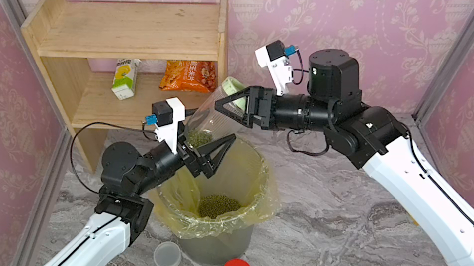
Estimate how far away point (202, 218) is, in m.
0.688
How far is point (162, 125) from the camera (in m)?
0.597
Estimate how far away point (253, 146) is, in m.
0.799
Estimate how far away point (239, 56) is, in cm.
108.1
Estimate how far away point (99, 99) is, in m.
0.976
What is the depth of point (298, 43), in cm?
104.4
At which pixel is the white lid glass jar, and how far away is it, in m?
(167, 254), 0.744 m
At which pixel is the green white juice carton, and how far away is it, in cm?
(125, 70), 97.1 cm
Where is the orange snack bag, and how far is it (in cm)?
(178, 75), 97.2 cm
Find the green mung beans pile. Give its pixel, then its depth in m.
(209, 205), 0.973 m
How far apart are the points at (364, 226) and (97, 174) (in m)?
0.765
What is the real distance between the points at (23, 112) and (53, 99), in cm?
22.5
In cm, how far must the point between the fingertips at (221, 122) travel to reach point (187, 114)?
6.6
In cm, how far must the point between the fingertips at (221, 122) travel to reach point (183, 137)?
8.0
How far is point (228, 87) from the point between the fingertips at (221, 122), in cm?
8.6
